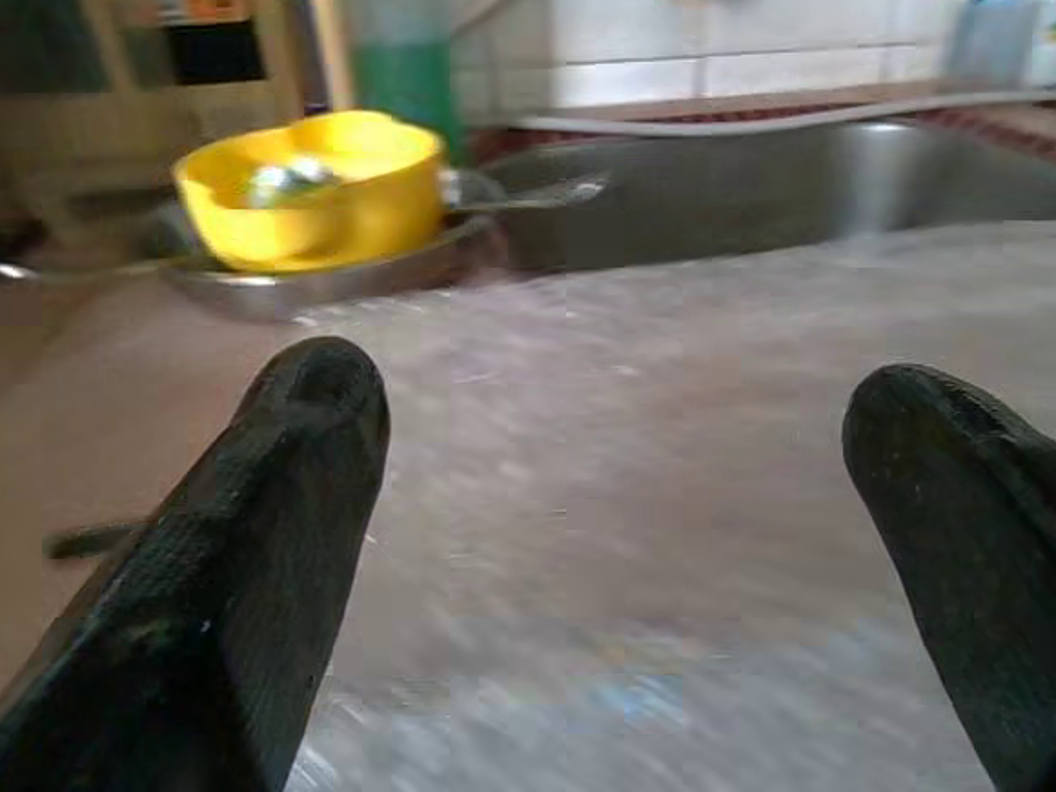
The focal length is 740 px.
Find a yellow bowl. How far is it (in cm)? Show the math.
Position in the image: (386, 208)
Edges: (191, 215), (440, 171)
Apparent size = sqrt((440 - 191)^2 + (215 - 171)^2) = 253 px
Real size: about 9.9 cm
Distance = focal length * real size / apparent size = 740 * 9.9 / 253 = 29.0 cm
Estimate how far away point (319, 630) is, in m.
0.077
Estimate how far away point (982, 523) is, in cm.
7.4
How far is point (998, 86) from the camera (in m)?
0.618
